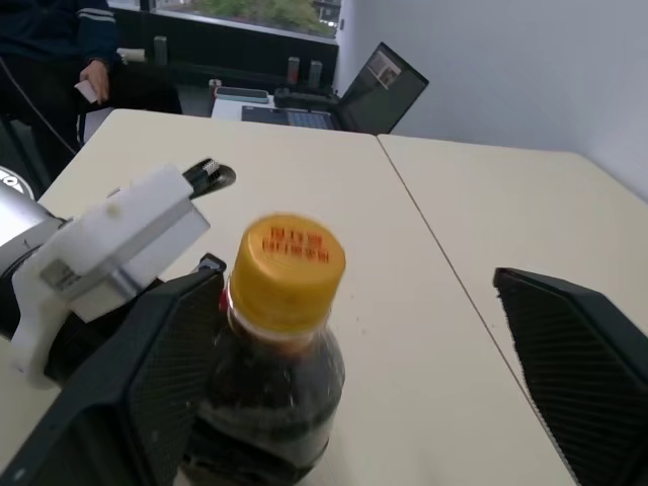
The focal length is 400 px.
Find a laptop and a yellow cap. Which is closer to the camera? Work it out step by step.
Laptop: at (388, 85), depth ≈ 94.6 cm
Yellow cap: at (289, 265), depth ≈ 9.3 cm
Comparison: 9.3 < 94.6
Closer: yellow cap
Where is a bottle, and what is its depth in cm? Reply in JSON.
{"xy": [266, 410], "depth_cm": 12.0}
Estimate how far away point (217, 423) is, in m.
0.12
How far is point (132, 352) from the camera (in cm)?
6.2
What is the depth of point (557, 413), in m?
0.08
